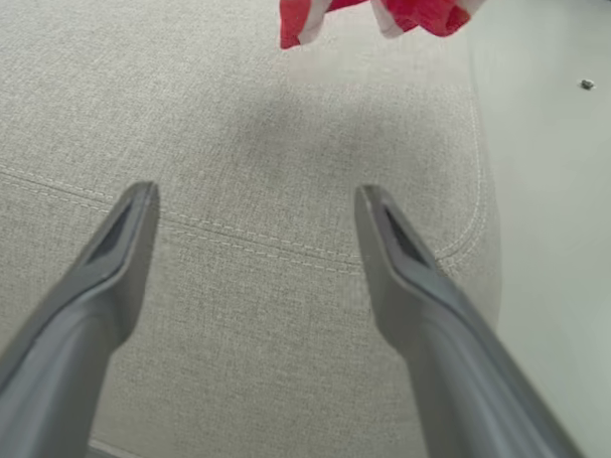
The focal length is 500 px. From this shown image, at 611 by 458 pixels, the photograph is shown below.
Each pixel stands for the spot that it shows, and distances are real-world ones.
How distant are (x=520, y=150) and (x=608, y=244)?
26.5 cm

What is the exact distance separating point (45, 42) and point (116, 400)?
0.849 ft

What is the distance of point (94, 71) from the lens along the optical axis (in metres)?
0.315

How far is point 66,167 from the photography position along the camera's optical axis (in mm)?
268

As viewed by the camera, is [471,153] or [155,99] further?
[471,153]

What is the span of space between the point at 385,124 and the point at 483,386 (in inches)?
10.37

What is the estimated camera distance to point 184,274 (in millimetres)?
260

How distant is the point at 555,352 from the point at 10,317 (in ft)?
2.048

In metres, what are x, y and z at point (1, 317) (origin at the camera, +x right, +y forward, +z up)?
(-0.187, 0.289, -0.056)

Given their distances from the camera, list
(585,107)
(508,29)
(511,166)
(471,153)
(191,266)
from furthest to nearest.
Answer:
(508,29)
(585,107)
(511,166)
(471,153)
(191,266)

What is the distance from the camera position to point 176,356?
27.7 centimetres

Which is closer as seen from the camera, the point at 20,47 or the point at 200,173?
the point at 200,173

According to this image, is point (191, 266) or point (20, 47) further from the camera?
point (20, 47)

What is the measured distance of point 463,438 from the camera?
6.7 cm

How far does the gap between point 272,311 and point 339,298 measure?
1.39 inches

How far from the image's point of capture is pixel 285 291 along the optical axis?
261 mm

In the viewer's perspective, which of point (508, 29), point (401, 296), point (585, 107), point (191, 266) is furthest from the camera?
point (508, 29)

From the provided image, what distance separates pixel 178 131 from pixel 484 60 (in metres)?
1.308

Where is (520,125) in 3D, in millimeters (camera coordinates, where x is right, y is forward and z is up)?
(468, 1122, 229)

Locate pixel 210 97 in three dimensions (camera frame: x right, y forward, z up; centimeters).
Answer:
(-6.0, 30.7, 8.5)

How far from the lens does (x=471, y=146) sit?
343 millimetres

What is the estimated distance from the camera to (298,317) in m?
0.263

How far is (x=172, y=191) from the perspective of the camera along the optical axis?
265 millimetres
